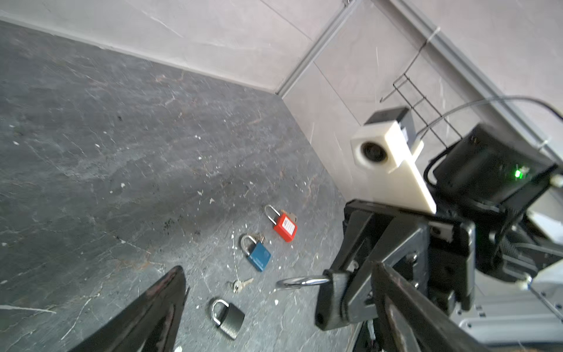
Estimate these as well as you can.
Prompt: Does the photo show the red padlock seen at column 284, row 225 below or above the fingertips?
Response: Above.

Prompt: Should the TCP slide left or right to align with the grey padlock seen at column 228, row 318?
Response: Left.

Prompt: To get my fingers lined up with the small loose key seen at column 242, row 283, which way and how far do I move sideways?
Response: Left: 2.4 inches.

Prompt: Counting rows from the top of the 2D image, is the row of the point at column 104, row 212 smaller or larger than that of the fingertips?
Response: Smaller.

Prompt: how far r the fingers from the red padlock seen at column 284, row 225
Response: 13.3 inches.

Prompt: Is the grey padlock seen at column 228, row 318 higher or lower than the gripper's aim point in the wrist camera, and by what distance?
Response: Down: 8.2 inches.

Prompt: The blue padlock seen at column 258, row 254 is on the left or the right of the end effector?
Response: Left.

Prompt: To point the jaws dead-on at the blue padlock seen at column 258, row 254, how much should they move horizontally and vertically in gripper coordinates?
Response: Left: 1.5 inches, down: 8.0 inches.

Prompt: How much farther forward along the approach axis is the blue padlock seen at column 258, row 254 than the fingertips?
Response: 7.4 inches.

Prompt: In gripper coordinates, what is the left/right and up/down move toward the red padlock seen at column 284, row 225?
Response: Right: 0.5 inches, down: 8.2 inches.

